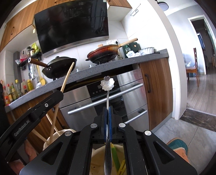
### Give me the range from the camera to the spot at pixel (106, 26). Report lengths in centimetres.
The spot at pixel (106, 26) is at a depth of 86.0 cm.

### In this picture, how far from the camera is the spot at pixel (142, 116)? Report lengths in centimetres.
The range from the camera to the spot at pixel (142, 116) is 61.4 cm.

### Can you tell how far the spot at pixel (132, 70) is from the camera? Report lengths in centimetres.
The z-distance from the camera to the spot at pixel (132, 70) is 54.1 cm.

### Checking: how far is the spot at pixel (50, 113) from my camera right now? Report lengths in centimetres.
From where the picture was taken, the spot at pixel (50, 113) is about 39.9 cm away.

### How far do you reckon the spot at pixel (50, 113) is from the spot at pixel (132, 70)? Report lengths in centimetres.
A string stretched from the spot at pixel (50, 113) to the spot at pixel (132, 70) would measure 59.4 cm.

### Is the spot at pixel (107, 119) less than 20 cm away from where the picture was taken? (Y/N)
Y

